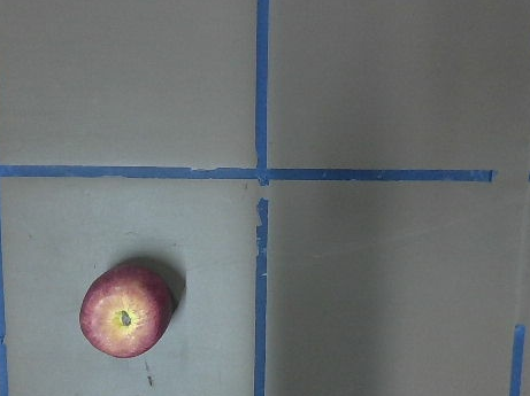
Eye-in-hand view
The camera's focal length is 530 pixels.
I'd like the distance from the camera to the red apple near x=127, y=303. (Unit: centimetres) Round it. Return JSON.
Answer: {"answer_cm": 43}
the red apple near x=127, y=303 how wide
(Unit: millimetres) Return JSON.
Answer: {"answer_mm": 70}
